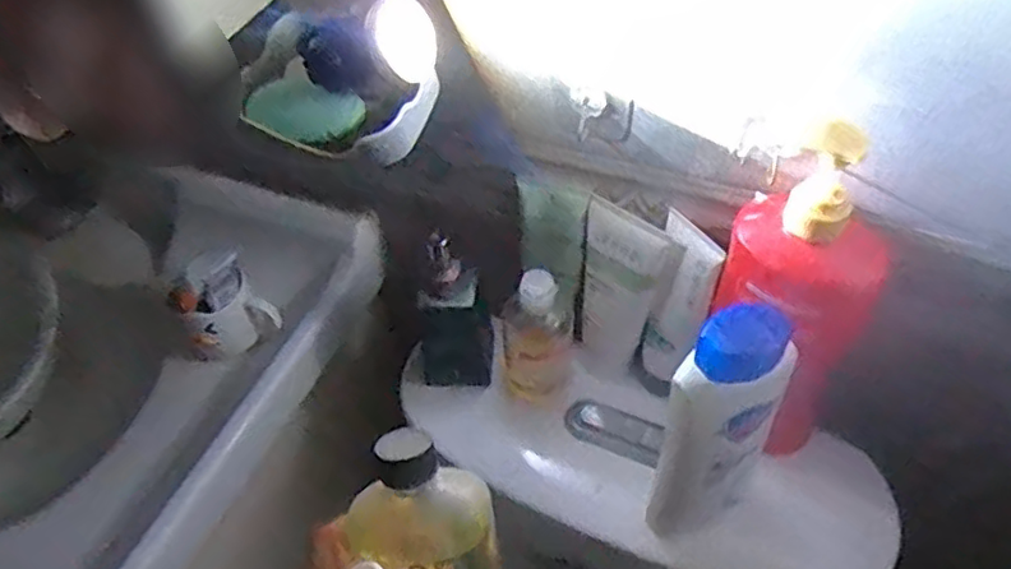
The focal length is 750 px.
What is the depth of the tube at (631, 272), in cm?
60.9
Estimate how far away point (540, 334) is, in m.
0.584
